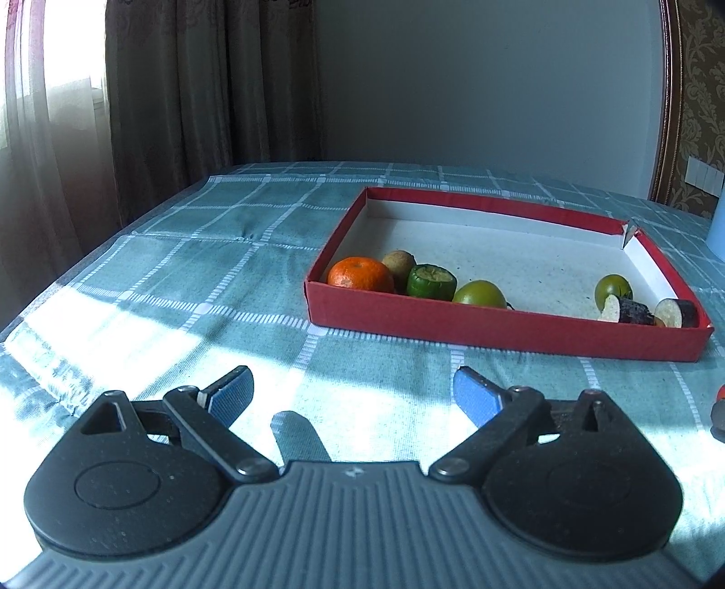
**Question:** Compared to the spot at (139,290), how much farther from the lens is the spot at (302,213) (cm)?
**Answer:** The spot at (302,213) sits 12.1 cm further back.

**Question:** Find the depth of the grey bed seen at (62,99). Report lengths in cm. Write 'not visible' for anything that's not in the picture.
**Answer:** not visible

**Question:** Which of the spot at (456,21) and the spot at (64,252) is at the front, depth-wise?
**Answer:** Closer: the spot at (64,252)

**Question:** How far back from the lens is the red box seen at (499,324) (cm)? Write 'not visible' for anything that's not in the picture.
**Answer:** Roughly 18.0 cm from the viewpoint.

